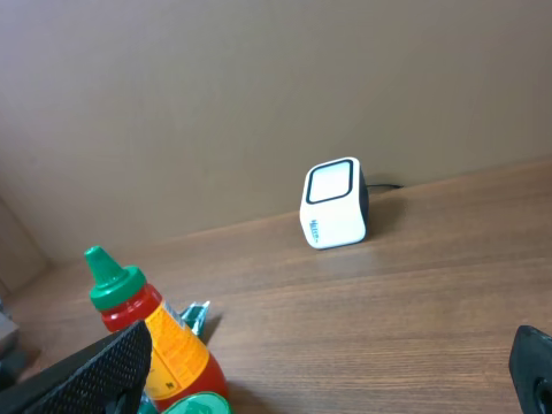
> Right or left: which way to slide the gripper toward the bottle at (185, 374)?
left
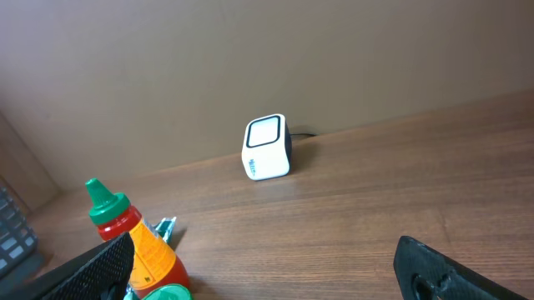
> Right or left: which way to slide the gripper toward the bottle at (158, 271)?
left
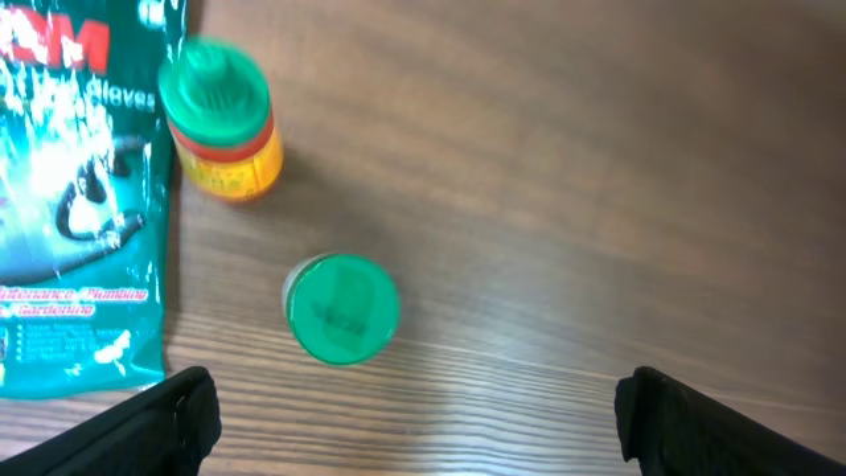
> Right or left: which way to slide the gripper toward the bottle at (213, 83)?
left
